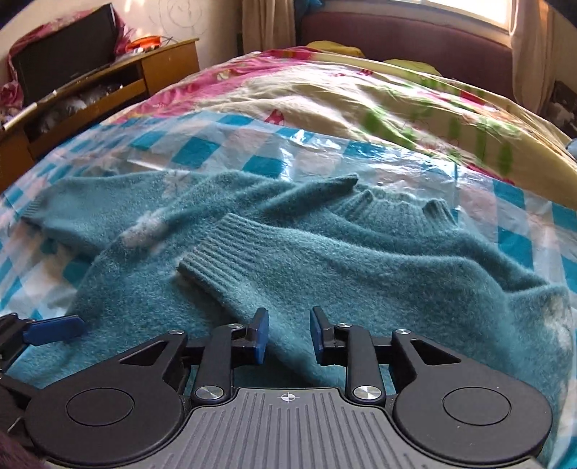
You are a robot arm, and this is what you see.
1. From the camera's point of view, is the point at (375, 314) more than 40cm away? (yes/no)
no
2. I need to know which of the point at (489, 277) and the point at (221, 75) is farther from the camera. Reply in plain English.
Of the point at (489, 277) and the point at (221, 75), the one sitting further away is the point at (221, 75).
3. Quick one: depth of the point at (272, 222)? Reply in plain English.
The distance from the camera to the point at (272, 222) is 26.5cm.
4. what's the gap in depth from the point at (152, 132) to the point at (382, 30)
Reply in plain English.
The point at (382, 30) sits deeper in the scene than the point at (152, 132), by 95.1cm.
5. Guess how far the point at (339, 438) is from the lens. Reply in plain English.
Measured from the camera, the point at (339, 438) is 4.3cm away.
